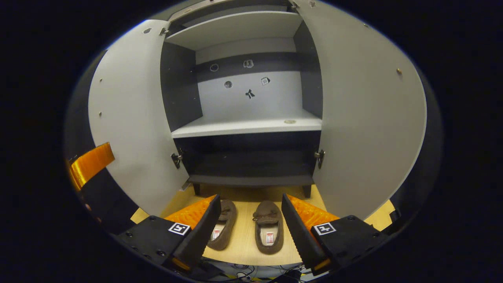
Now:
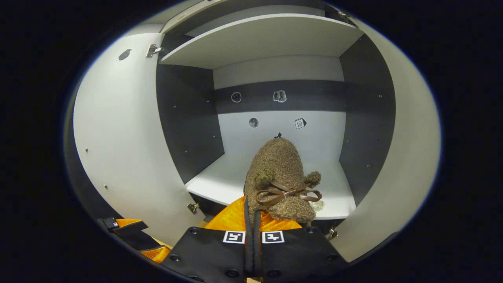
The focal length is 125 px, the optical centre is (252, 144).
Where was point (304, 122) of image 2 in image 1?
[268, 80]
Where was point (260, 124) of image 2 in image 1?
[233, 85]
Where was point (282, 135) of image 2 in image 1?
[252, 91]
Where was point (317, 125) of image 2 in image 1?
[279, 81]
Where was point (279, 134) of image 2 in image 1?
[249, 90]
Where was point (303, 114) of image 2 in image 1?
[267, 75]
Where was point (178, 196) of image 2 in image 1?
[165, 142]
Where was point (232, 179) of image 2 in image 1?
[213, 122]
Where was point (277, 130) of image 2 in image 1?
[247, 87]
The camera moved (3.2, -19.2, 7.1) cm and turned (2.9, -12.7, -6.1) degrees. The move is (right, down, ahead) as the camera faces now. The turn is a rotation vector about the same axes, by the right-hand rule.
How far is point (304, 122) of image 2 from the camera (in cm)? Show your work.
In image 1: (268, 80)
Lens distortion: too large to triangulate
Estimated depth: about 39.6 cm
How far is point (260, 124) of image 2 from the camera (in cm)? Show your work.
In image 1: (233, 85)
Lens distortion: too large to triangulate
Estimated depth: about 45.9 cm
